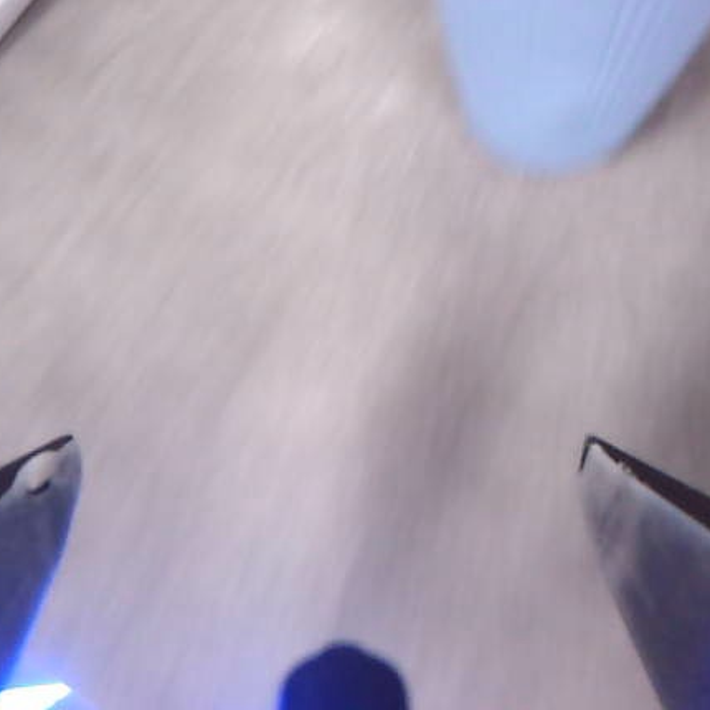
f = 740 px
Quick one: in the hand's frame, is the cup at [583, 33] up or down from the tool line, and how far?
7.0 centimeters up
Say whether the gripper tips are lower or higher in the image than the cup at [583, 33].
lower
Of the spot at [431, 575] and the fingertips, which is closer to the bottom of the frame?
the spot at [431, 575]
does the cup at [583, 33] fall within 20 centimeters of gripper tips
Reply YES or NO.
YES
